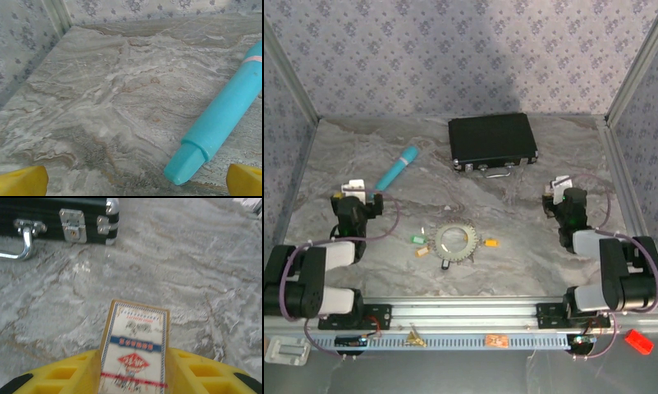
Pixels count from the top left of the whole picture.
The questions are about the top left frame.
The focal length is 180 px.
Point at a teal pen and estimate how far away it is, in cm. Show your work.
Pixel: (226, 117)
Edge pixels: (214, 100), (240, 119)
Span in pixels = sqrt((240 - 214)^2 + (119 - 100)^2) = 32 px
Actual span ≈ 3.1 cm
Depth = focal length * actual span / span in pixels = 180 * 3.1 / 32 = 17.4 cm
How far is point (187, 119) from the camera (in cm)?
21.2
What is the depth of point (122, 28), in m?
0.408
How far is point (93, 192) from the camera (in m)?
0.172
